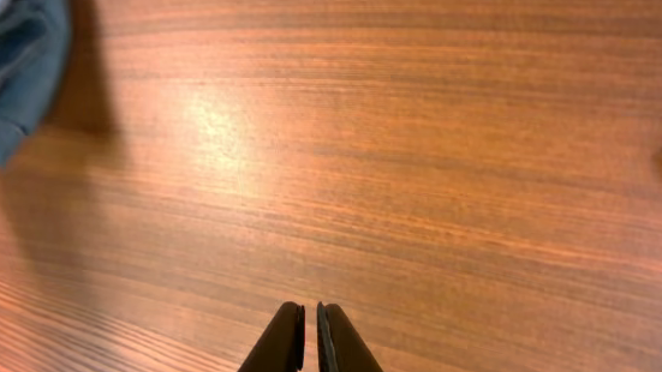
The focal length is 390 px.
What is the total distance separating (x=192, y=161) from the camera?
0.333m

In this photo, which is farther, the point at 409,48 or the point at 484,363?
the point at 409,48

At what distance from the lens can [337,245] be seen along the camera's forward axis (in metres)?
0.298

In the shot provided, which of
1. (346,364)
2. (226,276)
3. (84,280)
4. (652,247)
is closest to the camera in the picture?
(346,364)

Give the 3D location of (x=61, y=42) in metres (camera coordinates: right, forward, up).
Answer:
(-0.263, 0.361, 0.140)

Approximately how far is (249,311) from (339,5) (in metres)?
0.255

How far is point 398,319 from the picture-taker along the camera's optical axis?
0.931 ft

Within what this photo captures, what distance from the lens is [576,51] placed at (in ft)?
0.869

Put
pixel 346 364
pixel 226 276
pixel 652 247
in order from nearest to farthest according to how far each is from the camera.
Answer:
pixel 346 364, pixel 652 247, pixel 226 276

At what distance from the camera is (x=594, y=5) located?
0.263 meters

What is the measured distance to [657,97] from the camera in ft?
0.828

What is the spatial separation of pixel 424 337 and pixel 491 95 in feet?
0.578

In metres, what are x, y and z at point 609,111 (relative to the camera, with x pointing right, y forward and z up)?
(0.179, 0.258, 0.049)

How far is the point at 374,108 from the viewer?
0.296 metres

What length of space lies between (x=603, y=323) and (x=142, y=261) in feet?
1.151

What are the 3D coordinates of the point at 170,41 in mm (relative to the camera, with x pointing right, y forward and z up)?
(-148, 346, 133)

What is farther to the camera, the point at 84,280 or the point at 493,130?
the point at 84,280

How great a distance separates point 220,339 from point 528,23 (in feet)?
1.090

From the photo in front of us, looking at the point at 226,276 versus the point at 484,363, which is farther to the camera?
the point at 226,276

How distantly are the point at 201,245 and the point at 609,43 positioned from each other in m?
0.332

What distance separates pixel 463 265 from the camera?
275 millimetres

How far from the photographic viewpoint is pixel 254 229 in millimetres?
315

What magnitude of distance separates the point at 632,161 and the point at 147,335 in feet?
1.279
